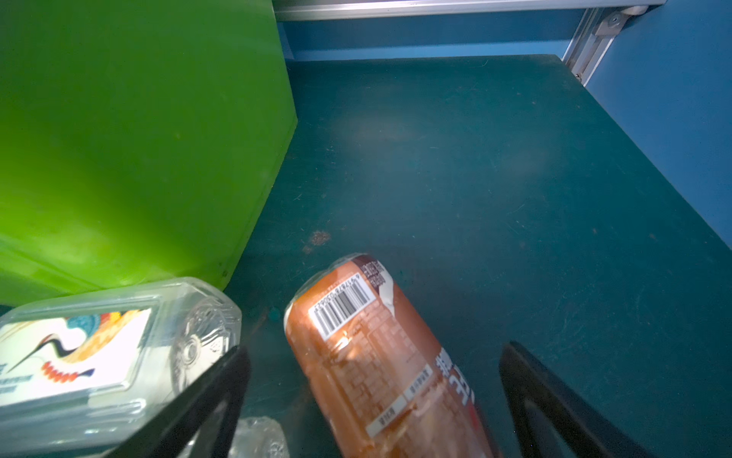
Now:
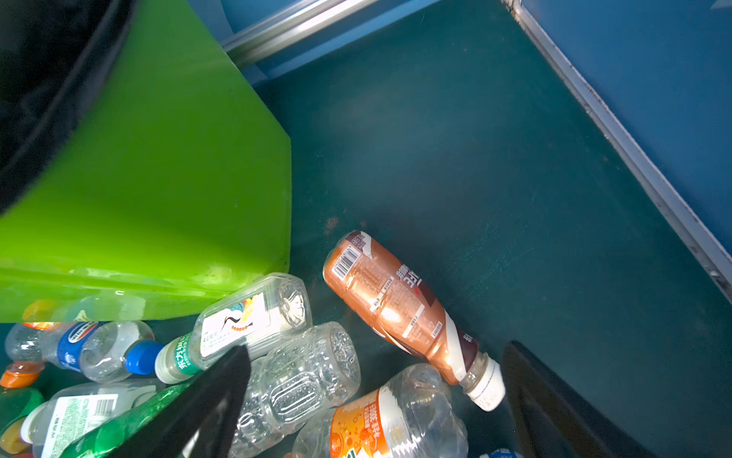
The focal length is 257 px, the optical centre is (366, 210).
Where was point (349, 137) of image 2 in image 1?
[374, 142]
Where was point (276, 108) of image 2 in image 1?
[293, 87]
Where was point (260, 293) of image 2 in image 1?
[145, 309]
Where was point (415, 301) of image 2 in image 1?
[471, 443]
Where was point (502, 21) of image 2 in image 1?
[576, 91]
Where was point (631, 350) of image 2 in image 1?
out of view
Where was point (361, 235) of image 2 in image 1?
[378, 264]
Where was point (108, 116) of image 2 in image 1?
out of view
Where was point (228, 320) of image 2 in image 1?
[47, 344]
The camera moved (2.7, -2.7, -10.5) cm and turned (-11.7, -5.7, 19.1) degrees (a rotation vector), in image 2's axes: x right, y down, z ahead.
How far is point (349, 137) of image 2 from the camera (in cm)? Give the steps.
In image 1: (374, 142)
Lens distortion: small
Corrected for the turn = (374, 142) rotated by (11.7, 5.7, -19.1) degrees = (367, 79)
Disparity in y = 79 - 137 = -58 px
Pixels from centre = 79 - 210 = -131 px
Depth = (focal length × move down - pixels from centre × move ahead) / disparity = (257 × (-2.7) - (-131) × (-10.5)) / (-58) = (-693.9 - 1375.5) / (-58) = -2069.4 / (-58) = 35.7 cm
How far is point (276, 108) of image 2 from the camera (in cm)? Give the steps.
In image 1: (293, 87)
Lens distortion: small, but non-square pixels can throw off triangulation
Estimated depth ≈ 42.0 cm
